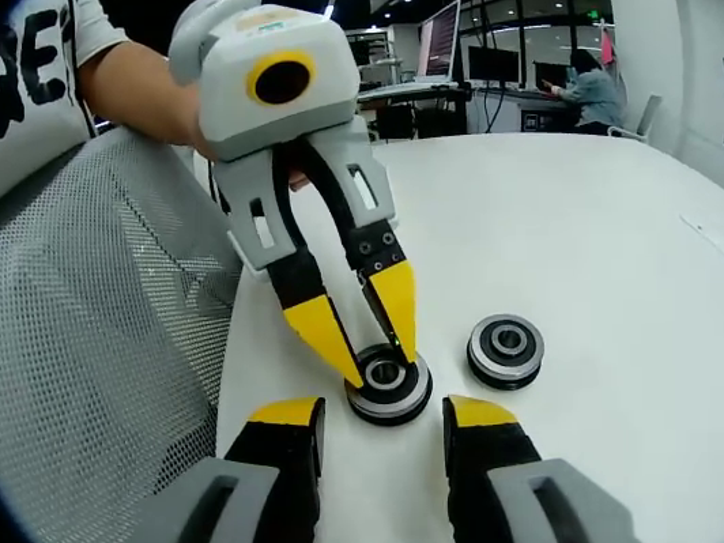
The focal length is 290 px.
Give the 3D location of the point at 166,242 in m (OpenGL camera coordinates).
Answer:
(-0.166, 0.023, -0.202)

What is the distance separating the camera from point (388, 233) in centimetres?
13.2

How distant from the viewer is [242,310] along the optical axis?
0.696ft

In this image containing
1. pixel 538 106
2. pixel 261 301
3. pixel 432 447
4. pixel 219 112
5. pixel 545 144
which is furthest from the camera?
pixel 538 106

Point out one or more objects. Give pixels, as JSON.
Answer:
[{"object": "shirt", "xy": [29, 52]}]

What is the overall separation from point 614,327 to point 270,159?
0.235 metres

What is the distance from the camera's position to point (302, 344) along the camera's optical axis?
0.177 metres

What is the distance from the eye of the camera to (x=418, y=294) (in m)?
0.198

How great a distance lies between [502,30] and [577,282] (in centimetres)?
455.9

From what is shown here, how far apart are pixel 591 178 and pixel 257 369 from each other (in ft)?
1.627

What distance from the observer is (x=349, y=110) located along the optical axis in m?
0.124

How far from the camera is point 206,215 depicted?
0.265m

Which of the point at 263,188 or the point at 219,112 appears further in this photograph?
the point at 263,188

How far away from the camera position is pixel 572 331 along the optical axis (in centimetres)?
14.5

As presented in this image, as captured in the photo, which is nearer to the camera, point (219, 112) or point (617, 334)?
point (219, 112)

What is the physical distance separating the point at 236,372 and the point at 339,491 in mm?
101

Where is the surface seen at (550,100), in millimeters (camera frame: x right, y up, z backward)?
(1339, 1227, -1459)

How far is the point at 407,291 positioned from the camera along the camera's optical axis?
0.130 metres
